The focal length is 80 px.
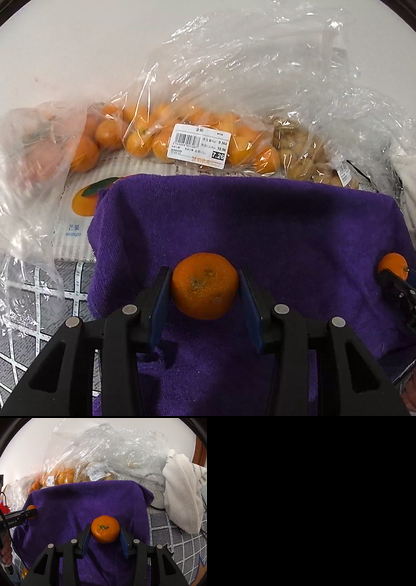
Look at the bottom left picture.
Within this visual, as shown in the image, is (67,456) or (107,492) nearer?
(107,492)

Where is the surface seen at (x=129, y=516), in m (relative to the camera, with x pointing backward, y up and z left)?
(-0.134, -0.018, -0.042)

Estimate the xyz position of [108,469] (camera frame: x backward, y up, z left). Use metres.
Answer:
(-0.178, 0.089, -0.009)

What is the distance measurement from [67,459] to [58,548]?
10.69 inches

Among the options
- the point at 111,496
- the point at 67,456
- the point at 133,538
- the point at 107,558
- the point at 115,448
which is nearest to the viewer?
the point at 133,538

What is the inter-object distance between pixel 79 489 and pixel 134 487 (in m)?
0.11

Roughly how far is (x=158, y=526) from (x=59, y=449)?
36.7 centimetres

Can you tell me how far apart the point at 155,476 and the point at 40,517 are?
34.4cm

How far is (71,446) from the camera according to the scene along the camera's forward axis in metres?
0.19

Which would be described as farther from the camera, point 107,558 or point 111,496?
point 111,496

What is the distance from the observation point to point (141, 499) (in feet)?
0.40

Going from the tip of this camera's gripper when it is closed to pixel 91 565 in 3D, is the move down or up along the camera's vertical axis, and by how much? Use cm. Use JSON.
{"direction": "down", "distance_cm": 5.6}

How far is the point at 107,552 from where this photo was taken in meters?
0.11

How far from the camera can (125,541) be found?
0.254 ft

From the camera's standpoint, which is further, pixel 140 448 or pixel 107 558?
pixel 140 448

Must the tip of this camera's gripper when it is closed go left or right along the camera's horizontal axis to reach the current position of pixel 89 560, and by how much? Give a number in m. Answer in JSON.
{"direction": "left", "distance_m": 0.025}

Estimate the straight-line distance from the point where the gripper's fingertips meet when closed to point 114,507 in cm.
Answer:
4.4

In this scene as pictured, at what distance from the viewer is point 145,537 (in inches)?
3.50

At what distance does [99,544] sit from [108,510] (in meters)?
0.07

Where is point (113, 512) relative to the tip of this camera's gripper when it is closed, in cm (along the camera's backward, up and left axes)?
(-1.7, 2.4, -1.5)

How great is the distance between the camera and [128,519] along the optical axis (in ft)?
0.43

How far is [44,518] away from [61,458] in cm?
21.1

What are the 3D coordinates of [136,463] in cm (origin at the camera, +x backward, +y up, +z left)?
(-19.3, 12.3, -9.1)

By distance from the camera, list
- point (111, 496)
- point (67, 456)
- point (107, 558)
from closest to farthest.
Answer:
point (107, 558) → point (111, 496) → point (67, 456)

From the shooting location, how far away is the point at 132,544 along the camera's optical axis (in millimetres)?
73

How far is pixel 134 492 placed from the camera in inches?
5.33

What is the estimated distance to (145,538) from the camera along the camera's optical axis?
0.288ft
